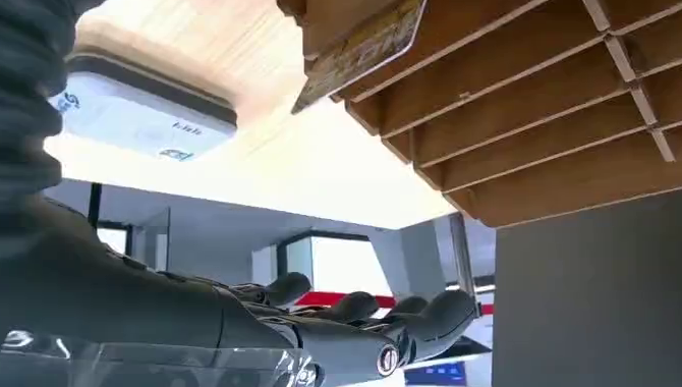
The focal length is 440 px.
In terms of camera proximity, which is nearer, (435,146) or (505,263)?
(435,146)

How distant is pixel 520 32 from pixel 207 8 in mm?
191

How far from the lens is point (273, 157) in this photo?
19.08 inches

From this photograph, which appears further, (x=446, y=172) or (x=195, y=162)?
(x=195, y=162)

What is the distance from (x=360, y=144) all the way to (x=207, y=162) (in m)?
0.167

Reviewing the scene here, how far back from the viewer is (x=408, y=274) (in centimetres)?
156.8

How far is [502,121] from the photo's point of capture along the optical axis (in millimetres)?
200

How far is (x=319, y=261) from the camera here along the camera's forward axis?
147.03 inches

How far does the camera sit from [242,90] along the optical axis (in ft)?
1.179

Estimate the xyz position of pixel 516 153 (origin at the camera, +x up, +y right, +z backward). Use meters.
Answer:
(0.020, 0.087, -0.215)

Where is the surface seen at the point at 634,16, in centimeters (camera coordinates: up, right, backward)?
(6.0, 9.9, -14.3)

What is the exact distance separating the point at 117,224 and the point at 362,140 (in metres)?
3.171

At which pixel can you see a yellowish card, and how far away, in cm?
(360, 47), 15.7 cm

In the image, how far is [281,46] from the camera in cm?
31.3

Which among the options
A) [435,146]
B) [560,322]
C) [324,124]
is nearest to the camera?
[435,146]

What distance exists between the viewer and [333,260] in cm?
383.8

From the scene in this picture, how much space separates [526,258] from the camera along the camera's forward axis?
1.110ft

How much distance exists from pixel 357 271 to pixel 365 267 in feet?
0.365
